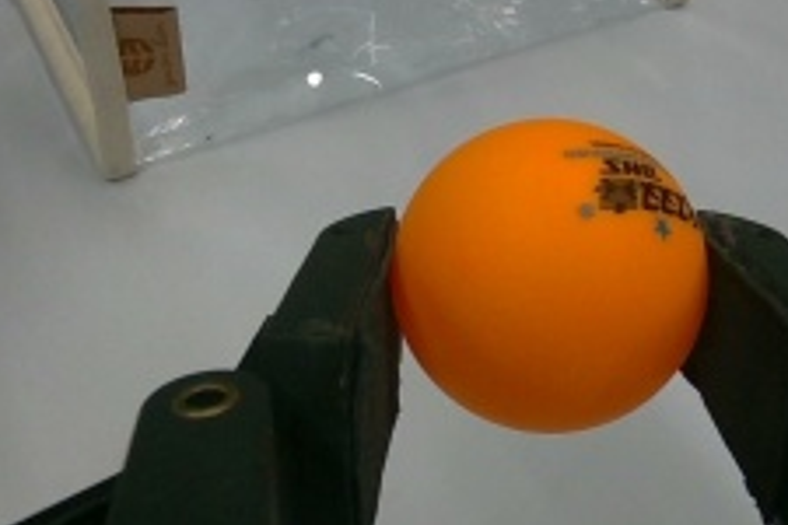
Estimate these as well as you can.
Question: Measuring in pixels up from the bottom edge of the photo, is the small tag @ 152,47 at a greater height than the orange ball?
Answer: yes

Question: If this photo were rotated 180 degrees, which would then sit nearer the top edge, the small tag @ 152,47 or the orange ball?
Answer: the orange ball

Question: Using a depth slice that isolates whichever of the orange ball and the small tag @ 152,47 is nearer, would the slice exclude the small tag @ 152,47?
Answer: yes

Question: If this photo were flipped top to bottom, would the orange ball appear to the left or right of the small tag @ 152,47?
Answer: right

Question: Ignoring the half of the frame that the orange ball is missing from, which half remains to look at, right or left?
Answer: right

